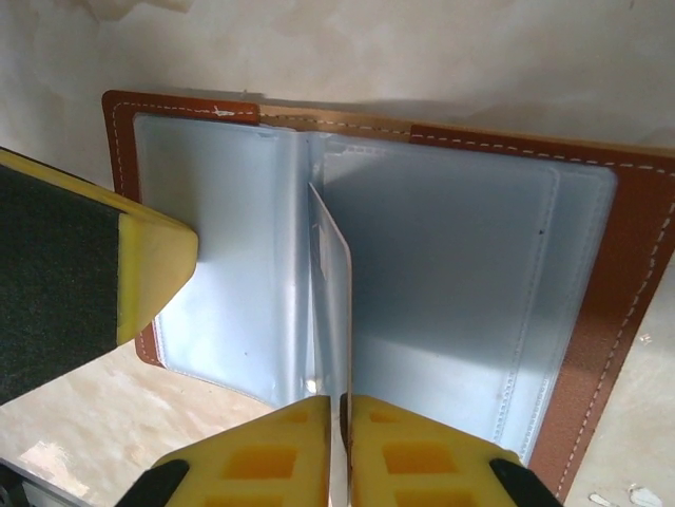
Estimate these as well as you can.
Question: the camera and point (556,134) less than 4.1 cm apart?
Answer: no

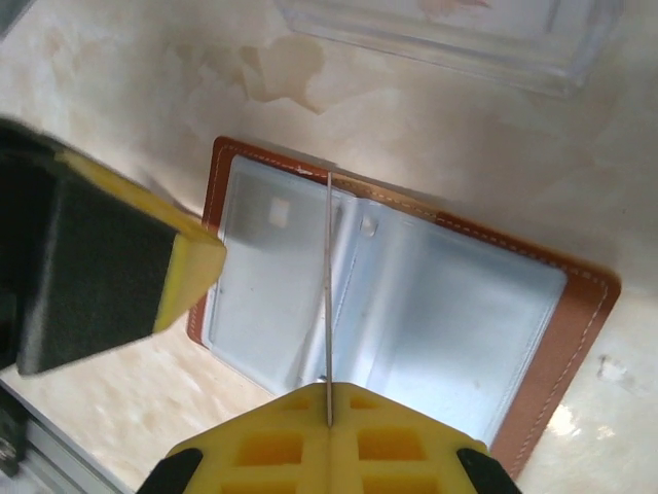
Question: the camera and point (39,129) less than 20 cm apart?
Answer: no

